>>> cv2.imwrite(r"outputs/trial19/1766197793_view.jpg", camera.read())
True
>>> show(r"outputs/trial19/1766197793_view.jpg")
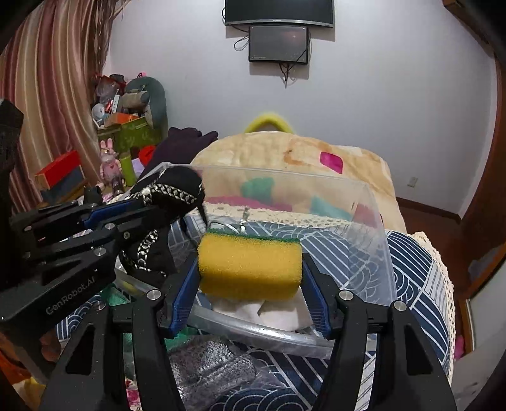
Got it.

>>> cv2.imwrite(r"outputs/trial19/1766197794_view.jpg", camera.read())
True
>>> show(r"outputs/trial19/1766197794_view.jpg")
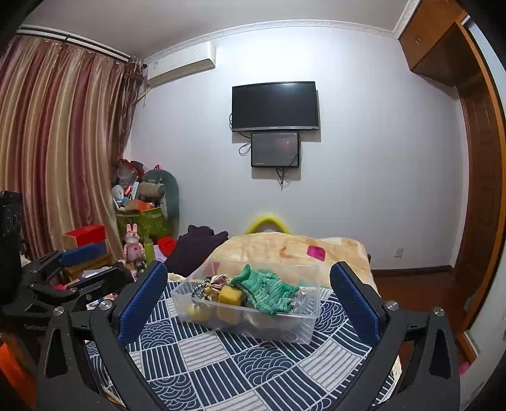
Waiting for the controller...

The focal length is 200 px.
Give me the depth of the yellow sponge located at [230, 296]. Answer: 285 millimetres.
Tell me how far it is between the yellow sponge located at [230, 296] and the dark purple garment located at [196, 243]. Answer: 678 millimetres.
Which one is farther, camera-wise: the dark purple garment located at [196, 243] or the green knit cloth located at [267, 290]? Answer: The dark purple garment.
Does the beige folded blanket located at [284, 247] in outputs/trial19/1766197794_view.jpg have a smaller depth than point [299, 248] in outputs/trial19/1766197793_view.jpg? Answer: No.
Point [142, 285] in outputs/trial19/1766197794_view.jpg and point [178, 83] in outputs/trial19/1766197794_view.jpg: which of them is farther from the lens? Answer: Point [178, 83] in outputs/trial19/1766197794_view.jpg.
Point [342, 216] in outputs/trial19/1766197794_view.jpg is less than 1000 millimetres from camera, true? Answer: No.
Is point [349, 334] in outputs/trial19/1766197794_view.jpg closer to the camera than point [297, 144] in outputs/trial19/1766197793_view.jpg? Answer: Yes.
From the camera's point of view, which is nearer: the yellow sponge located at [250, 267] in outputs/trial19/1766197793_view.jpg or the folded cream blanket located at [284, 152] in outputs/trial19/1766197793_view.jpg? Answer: The yellow sponge.
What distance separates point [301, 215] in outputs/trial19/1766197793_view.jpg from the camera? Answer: 241 millimetres.
